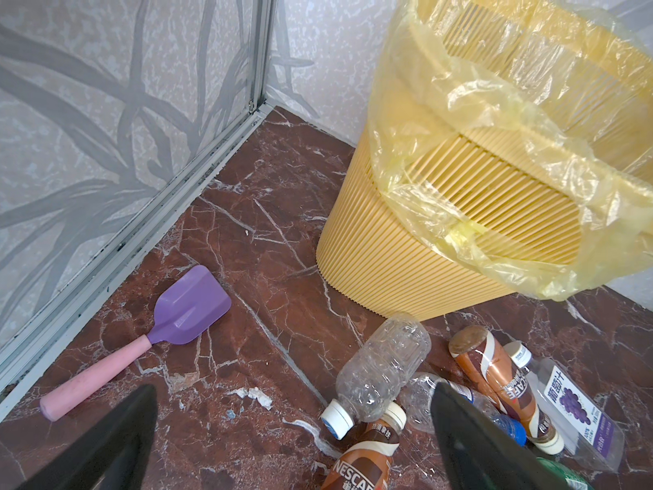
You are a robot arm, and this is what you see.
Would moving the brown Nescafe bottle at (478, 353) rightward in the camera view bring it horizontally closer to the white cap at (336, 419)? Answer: no
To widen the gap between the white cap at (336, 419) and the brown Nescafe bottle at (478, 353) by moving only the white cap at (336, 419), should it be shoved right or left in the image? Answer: left
